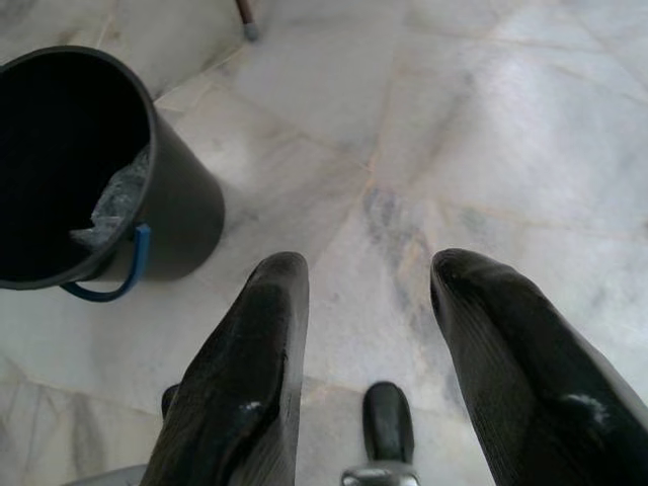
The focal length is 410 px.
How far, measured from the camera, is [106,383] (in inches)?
28.60

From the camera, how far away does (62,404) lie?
731 mm

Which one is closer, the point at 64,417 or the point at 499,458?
the point at 499,458

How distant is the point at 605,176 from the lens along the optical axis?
2.218ft

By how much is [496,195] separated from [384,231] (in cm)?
19.9

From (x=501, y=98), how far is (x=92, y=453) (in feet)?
3.13

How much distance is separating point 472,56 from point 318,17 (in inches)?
12.43

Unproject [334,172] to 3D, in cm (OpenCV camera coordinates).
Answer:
(2.4, -11.8, 74.0)

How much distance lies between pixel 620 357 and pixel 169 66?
0.97 metres

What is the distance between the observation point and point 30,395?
0.74m

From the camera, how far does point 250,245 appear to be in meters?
0.74

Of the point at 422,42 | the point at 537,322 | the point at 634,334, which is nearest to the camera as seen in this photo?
the point at 537,322

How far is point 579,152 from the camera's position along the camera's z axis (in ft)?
2.26

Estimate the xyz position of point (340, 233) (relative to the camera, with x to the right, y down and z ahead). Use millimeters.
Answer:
(34, -8, 715)

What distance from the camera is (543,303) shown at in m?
0.07

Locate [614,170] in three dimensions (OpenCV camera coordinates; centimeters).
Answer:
(49.0, -11.2, 67.6)

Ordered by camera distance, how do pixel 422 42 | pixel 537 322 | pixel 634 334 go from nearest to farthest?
pixel 537 322
pixel 634 334
pixel 422 42

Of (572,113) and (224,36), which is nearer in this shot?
(572,113)

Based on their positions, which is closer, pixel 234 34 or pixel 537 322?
pixel 537 322

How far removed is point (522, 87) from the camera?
0.73 metres

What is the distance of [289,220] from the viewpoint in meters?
0.74

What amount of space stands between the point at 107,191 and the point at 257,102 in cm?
32.2

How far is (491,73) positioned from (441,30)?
5.08 inches
